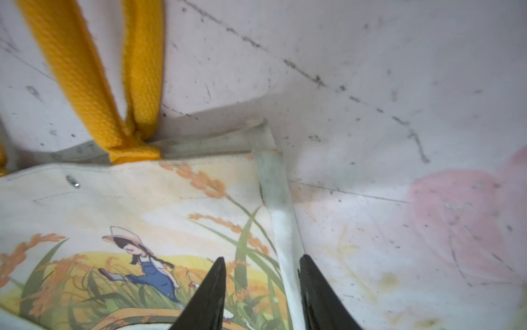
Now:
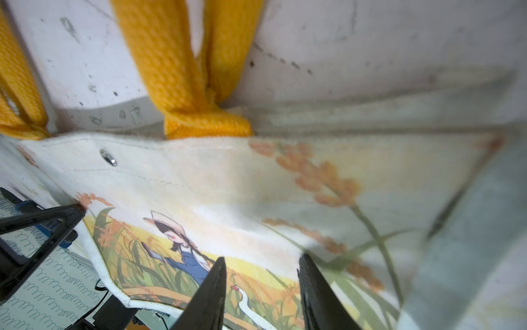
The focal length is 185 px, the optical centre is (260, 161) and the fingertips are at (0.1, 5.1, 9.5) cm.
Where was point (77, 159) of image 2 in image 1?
[44, 186]
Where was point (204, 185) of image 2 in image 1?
[143, 195]
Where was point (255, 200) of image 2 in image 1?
[176, 201]
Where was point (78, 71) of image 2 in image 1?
[40, 121]
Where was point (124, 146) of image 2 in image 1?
[84, 171]
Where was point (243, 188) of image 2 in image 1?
[166, 193]
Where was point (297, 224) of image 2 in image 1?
[208, 215]
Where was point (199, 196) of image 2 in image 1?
[143, 205]
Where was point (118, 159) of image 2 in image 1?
[81, 182]
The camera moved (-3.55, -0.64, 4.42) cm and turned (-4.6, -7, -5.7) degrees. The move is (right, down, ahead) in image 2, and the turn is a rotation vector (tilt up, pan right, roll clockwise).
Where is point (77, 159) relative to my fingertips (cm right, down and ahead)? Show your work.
In image 1: (44, 186)
Lens distortion: small, but non-square pixels can throw off triangulation
Estimated depth ≈ 12.3 cm
Right of the camera = (x − centre x) × depth / focal length = (77 − 260) × 12.3 / 185 = -12.2 cm
Down from the camera = (y − centre y) × depth / focal length = (159 − 161) × 12.3 / 185 = -0.1 cm
From the fingertips = (right, down, depth) − fingertips = (-12.2, -0.1, 12.3) − (0.1, 5.1, 9.5) = (-12.3, -5.2, 2.8) cm
Is that point where the fingertips would close? no
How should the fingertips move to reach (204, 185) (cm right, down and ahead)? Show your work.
In image 1: (143, 195)
Lens distortion: small
Without the rotation = (143, 195) rotated by (4.6, 7, 5.7) degrees = (172, 168)
Parallax in x = 172 − 204 = -32 px
Pixels from centre = 172 − 260 = -88 px
Depth = (focal length × move right − pixels from centre × move ahead) / parallax = (185 × (-3.55) − (-88) × 4.42) / (-32) = (-656.75 − (-388.96)) / (-32) = -267.79 / (-32) = 8.4 cm
Right of the camera = (x − centre x) × depth / focal length = (204 − 260) × 8.4 / 185 = -2.5 cm
Down from the camera = (y − centre y) × depth / focal length = (185 − 161) × 8.4 / 185 = 1.1 cm
From the fingertips = (right, down, depth) − fingertips = (-2.5, 1.1, 8.4) − (0.1, 5.1, 9.5) = (-2.6, -4.0, -1.1) cm
Is that point where the fingertips would close? no
